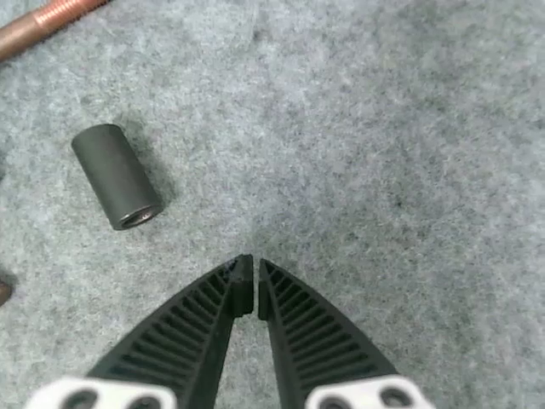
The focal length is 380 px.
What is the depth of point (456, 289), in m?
0.13
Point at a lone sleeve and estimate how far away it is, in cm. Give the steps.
Position in the image: (116, 175)
Opposite edges: (93, 126), (142, 223)
Span in pixels = sqrt((142 - 93)**2 + (223 - 126)**2) = 109 px
Real span ~ 3.7 cm
Depth = focal length * real span / span in pixels = 380 * 3.7 / 109 = 12.9 cm
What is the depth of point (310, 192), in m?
0.14
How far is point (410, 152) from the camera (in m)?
0.14
